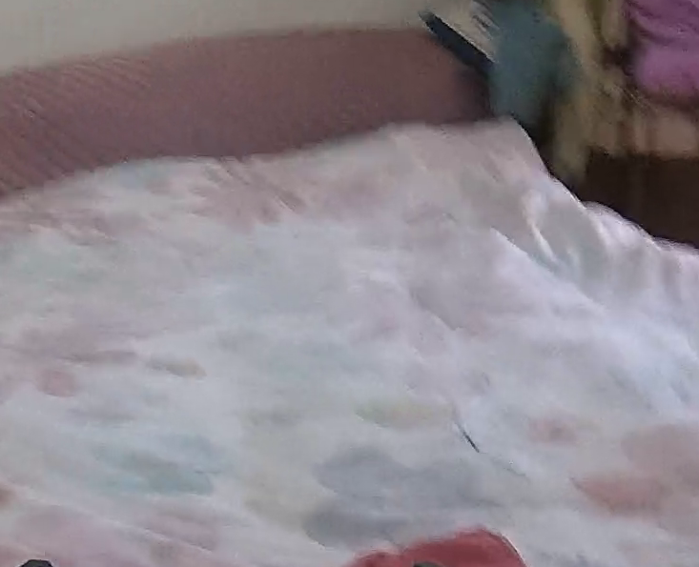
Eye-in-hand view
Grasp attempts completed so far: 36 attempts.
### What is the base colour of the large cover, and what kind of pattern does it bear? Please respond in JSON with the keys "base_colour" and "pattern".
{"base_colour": "white", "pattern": "soft multicoloured blotches"}

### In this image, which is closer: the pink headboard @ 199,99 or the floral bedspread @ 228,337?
The floral bedspread

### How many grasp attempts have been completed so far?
36 attempts

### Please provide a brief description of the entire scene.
The photo shows a blurry view of what appears to be a bed with a pale, multicoloured patterned cover. A dusty pink surface runs behind it below a light wall, and part of a red item is visible at the bottom edge. Several indistinct items, including teal and pinkish-purple ones, are visible in the upper right.

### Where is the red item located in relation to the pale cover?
The red item appears on the pale cover, at the near edge of the view.

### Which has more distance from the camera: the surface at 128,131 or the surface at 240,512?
The surface at 128,131

